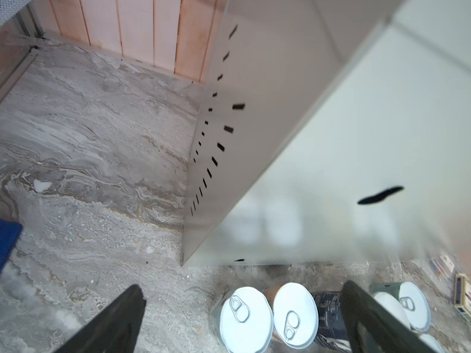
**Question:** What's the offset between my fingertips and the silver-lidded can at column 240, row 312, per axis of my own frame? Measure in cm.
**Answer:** It needs 0.0cm to the right, 17.8cm down and 10.3cm forward.

